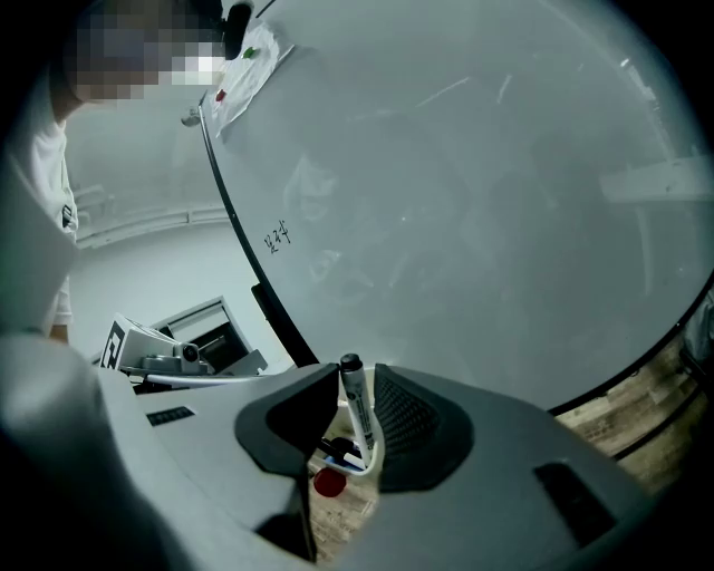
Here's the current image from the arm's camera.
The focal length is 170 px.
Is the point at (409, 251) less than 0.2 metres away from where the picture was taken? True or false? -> True
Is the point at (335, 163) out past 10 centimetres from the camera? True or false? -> True
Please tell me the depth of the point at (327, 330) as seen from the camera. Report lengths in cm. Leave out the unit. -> 19.9
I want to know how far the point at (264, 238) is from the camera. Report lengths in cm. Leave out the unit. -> 20.1
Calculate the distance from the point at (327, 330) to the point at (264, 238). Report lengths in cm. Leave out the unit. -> 14.5
